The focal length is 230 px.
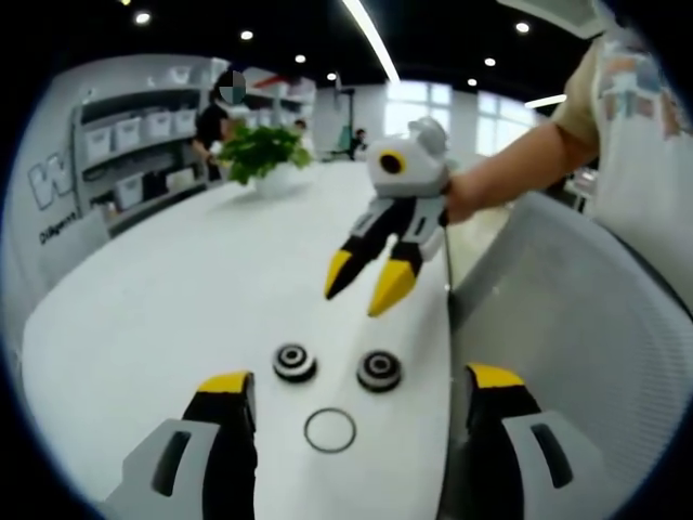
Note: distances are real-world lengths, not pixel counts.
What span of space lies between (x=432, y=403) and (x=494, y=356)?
0.294 feet

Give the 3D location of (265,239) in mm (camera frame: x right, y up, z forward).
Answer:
(-198, 58, 481)

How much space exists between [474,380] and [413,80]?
5.421m

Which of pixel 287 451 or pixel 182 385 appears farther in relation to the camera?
pixel 182 385

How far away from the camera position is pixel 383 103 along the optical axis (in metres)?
3.982

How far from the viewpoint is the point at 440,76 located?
3.379m

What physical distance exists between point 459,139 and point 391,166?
4.986m

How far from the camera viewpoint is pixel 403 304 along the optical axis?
30.4cm

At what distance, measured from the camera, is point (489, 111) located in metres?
3.439

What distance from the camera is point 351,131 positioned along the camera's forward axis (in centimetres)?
183.7

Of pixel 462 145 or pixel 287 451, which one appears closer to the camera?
pixel 287 451

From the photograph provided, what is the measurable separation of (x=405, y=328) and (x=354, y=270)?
0.344ft

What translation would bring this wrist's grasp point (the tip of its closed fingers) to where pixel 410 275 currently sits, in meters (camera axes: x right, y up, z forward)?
(0.041, 0.051, 0.066)

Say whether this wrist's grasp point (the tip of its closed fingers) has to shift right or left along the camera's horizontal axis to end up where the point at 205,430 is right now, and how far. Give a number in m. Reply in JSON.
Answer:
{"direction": "left", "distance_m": 0.056}

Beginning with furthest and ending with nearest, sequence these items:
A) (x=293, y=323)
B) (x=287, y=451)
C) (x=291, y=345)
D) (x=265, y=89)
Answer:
(x=265, y=89), (x=293, y=323), (x=291, y=345), (x=287, y=451)

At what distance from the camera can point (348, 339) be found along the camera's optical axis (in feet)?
0.831

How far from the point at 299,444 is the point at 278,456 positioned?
0.022 m

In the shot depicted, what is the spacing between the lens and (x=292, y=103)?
308.5 cm

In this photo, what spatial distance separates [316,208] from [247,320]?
1.512 feet

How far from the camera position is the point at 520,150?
0.213 metres

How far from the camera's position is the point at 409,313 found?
0.290m

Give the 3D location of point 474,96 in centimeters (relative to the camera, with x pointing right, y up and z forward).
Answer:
(251.6, 357.3, 340.2)

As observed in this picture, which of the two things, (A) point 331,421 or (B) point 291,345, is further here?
(B) point 291,345

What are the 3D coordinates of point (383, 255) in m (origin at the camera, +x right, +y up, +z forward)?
(0.052, 0.021, 0.422)

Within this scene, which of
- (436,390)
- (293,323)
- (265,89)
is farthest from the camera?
(265,89)

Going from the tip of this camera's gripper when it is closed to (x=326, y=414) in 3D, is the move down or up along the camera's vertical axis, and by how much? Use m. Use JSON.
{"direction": "down", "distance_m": 0.074}

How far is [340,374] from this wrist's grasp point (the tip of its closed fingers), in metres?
0.111
